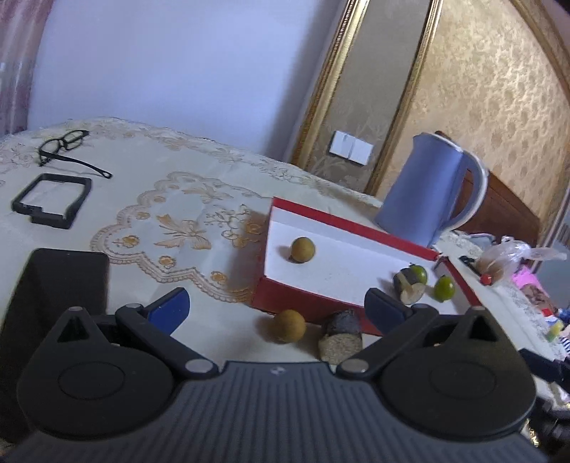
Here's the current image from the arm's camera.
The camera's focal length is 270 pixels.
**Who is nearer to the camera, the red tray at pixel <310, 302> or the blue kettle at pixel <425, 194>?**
The red tray.

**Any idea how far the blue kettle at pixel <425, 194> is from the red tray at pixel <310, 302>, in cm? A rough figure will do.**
Approx. 39 centimetres.

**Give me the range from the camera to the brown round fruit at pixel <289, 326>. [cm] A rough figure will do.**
Approx. 19 centimetres.

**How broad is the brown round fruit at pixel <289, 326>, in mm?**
Approx. 26 millimetres.

